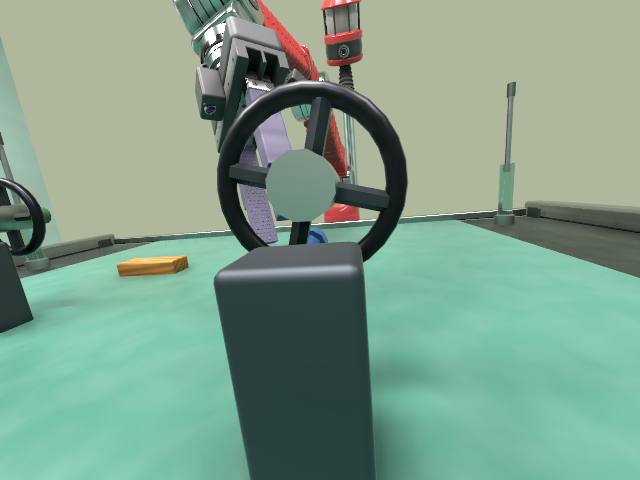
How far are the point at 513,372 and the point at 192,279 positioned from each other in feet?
1.491

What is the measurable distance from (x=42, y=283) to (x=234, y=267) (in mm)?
692

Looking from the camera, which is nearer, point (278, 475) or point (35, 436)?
point (278, 475)

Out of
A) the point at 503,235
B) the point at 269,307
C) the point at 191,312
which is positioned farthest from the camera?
the point at 503,235

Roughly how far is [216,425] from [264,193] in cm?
20.9

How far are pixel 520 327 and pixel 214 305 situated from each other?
333 millimetres

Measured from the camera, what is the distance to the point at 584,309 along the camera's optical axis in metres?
0.236

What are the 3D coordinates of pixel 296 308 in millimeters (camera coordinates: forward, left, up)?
(86, 8, -24)

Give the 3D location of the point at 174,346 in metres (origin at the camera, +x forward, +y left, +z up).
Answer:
(0.239, 0.141, -0.103)

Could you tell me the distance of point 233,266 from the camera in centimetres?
9.4

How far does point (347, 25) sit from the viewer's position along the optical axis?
38.06 inches

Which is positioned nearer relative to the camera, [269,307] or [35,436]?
[269,307]

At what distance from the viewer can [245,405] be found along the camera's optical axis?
9.8cm

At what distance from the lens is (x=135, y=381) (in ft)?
0.643

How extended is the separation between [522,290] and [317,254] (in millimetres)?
304

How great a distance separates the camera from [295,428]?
9.7 centimetres

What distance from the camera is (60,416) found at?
16.9 cm

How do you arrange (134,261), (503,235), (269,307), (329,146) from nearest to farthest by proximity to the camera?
(269,307) → (134,261) → (503,235) → (329,146)

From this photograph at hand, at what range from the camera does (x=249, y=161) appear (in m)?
0.282

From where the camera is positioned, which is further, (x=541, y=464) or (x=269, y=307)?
(x=541, y=464)

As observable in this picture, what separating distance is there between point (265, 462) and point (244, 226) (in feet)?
0.373

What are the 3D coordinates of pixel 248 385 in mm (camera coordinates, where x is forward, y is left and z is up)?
(96, 28, -56)

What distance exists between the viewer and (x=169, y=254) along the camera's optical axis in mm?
689
